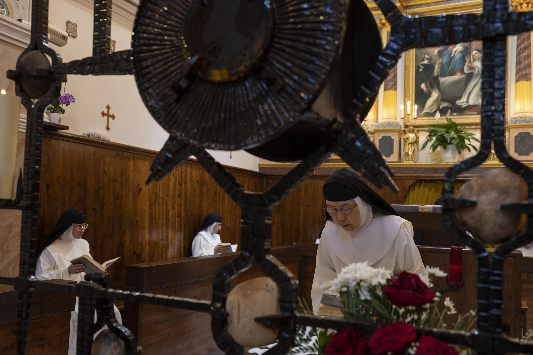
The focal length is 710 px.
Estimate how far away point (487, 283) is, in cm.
187.5
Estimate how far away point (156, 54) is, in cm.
201.2
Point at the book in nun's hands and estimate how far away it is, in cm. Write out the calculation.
Pixel: (93, 264)
Endpoints: (70, 262), (120, 258)
Span in the image = √((120 - 70)² + (262 - 258)²) = 50 px
Actual span ≈ 28.6 cm
Distance from the camera = focal length × actual span / span in the image = 710 × 28.6 / 50 = 406.1 cm
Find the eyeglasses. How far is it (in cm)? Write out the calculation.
Pixel: (339, 210)
Endpoints: (324, 210), (355, 208)
Span in the image = √((355 - 324)² + (210 - 208)²) = 31 px
Actual span ≈ 14.3 cm
Distance from the camera = focal length × actual span / span in the image = 710 × 14.3 / 31 = 327.5 cm
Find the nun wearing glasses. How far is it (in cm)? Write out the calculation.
Pixel: (360, 233)
Endpoints: (345, 168), (370, 265)
Span in the image = √((370 - 345)² + (265 - 168)²) = 100 px
Actual span ≈ 46.5 cm
Distance from the camera = focal length × actual span / span in the image = 710 × 46.5 / 100 = 330.1 cm
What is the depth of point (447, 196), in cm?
189.3
